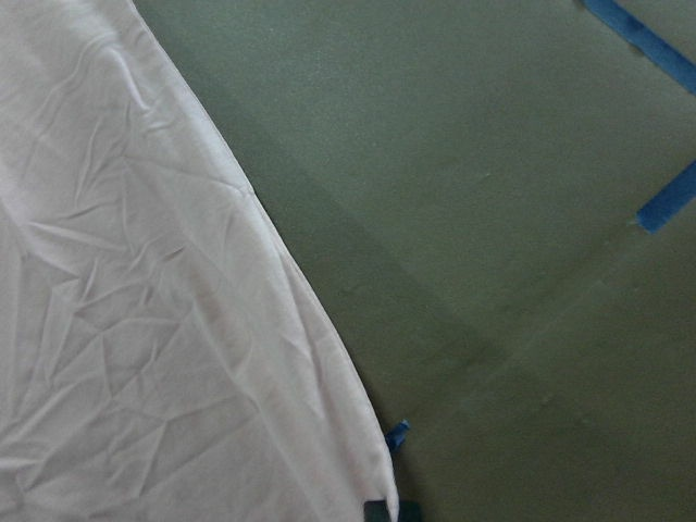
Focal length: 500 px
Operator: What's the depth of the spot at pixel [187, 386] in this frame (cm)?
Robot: 21.2 centimeters
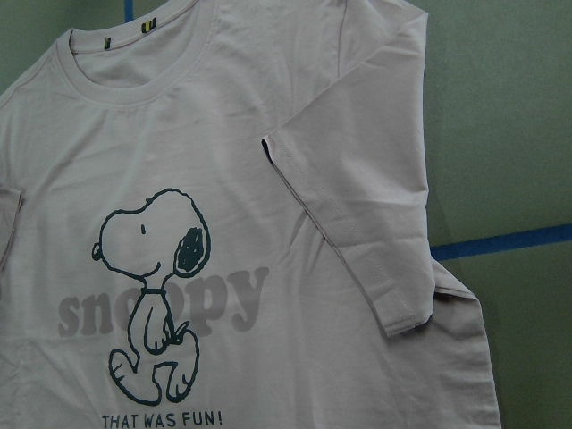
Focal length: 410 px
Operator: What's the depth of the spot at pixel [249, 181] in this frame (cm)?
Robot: 32.9 centimeters
